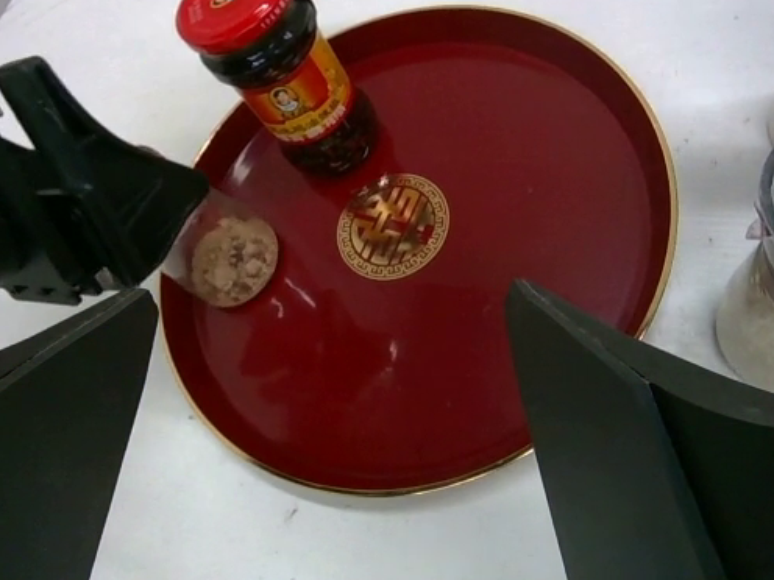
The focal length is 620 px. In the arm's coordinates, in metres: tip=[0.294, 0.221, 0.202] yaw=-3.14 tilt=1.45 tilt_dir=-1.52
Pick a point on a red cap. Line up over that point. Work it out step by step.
Red cap: at (230, 7)
Where the gripper would land: (489, 445)
Offset right in the image ~ -0.072 m
Offset up in the image ~ 0.185 m
Image right, in the arm's axes = (cos(yaw), sin(yaw)) = (cos(-3.14), sin(-3.14)) = (-1.000, -0.002)
Image up, in the arm's axes = (-sin(yaw), cos(yaw)) = (0.002, -1.000)
Move = offset right * image right + offset up * image up = -0.072 * (-1.000, -0.002) + 0.185 * (0.002, -1.000) = (0.072, -0.185) m
Target = tip + move = (0.294, 0.221) + (0.072, -0.185) = (0.366, 0.036) m
Distance to move = sqrt(0.072**2 + (-0.185)**2) = 0.199 m
Lined up before the move (within 0.02 m)? 0.199 >= 0.02, so no
